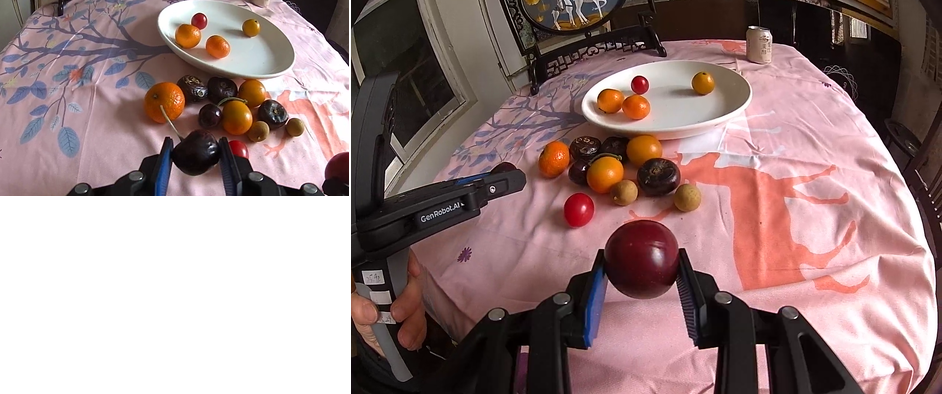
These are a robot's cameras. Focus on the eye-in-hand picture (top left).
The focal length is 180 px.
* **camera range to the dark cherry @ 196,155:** 105 mm
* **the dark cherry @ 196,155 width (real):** 30 mm
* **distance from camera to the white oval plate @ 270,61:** 305 mm
